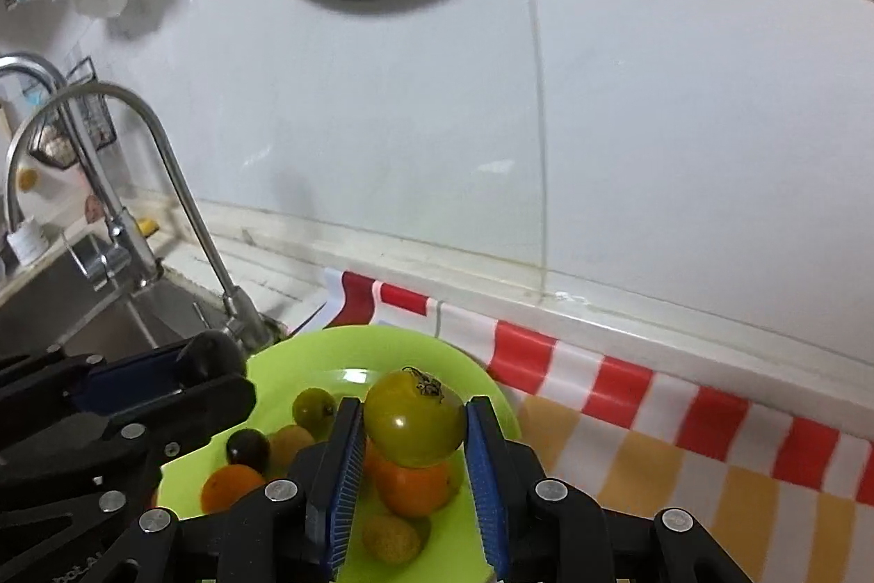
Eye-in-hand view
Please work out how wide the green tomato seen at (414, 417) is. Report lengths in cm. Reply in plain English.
The real width of the green tomato seen at (414, 417) is roughly 2.7 cm.
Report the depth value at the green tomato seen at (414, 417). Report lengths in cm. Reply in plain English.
The range from the camera to the green tomato seen at (414, 417) is 10.5 cm.
